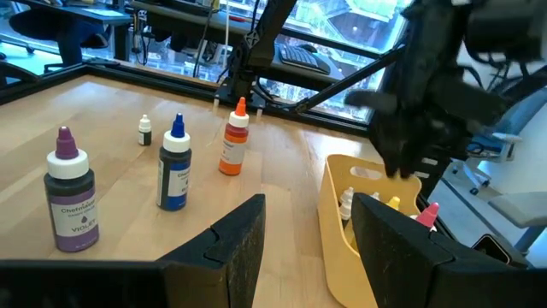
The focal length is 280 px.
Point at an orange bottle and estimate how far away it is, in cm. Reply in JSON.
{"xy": [236, 132], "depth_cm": 40.0}
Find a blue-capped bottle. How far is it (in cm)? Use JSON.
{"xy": [175, 152], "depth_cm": 30.1}
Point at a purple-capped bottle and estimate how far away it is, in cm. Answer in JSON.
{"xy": [69, 179], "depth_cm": 22.6}
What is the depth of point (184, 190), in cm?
33.1
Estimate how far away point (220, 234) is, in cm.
7.0
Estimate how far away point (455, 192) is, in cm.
244.6
